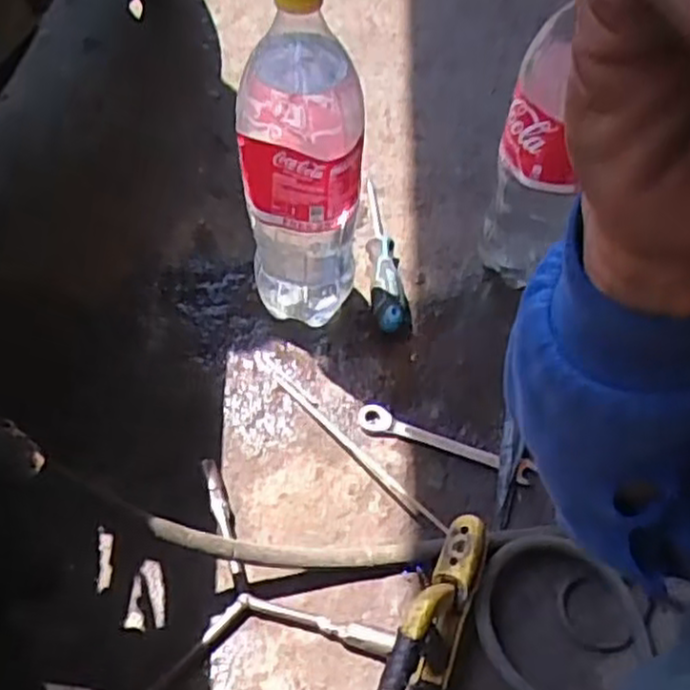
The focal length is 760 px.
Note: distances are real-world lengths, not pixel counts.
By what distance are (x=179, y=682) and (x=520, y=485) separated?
1.041ft

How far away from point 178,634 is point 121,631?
0.04m

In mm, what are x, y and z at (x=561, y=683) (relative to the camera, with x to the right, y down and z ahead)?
(165, 257, 573)

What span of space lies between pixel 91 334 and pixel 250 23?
46.8 cm

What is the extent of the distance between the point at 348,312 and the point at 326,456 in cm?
15.1

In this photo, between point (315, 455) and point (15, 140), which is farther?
point (15, 140)

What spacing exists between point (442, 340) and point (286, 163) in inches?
10.66

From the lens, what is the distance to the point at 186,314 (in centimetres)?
74.9

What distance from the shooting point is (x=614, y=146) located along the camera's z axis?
0.15 meters

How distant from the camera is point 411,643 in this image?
0.50 metres

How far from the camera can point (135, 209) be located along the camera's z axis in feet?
2.79

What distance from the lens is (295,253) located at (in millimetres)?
691

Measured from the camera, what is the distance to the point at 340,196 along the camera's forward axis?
59.1cm

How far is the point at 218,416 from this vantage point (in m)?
0.69

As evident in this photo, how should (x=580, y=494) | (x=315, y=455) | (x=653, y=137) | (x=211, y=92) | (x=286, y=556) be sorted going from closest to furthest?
(x=653, y=137)
(x=580, y=494)
(x=286, y=556)
(x=315, y=455)
(x=211, y=92)

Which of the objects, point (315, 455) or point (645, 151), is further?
point (315, 455)

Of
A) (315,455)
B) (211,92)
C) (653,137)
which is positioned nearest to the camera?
(653,137)

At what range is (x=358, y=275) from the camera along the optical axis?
2.593 feet

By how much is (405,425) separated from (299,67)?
0.32 metres

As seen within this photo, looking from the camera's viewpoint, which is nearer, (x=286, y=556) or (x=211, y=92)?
(x=286, y=556)

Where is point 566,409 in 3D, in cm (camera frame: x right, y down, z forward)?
(7.7, 2.2, 26.1)

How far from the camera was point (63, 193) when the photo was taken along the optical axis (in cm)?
83.8

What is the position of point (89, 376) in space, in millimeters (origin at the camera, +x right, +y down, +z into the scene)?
(-237, 30, 711)
